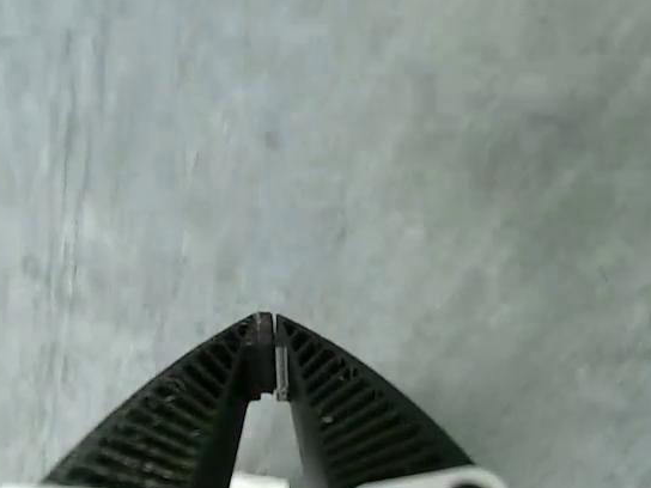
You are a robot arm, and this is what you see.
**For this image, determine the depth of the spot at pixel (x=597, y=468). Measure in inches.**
Close to 11.6 inches.

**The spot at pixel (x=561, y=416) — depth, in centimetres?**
28.5 centimetres from the camera.

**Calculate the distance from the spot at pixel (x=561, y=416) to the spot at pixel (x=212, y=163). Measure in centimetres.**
Straight line: 21.5 centimetres.

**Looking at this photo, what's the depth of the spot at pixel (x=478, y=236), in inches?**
Close to 10.3 inches.

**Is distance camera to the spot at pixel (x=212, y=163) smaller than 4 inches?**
nope

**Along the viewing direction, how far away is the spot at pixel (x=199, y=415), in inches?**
It's 3.7 inches away.

